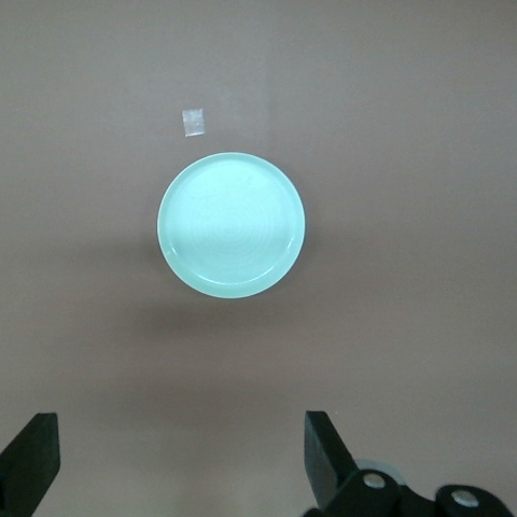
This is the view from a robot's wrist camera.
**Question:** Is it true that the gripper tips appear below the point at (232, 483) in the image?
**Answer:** No

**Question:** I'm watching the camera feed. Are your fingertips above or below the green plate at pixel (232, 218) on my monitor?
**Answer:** Below

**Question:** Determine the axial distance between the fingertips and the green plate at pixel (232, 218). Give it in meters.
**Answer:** 0.379 m

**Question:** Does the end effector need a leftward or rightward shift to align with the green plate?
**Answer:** Right

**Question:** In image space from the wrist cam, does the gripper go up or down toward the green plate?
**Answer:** Up

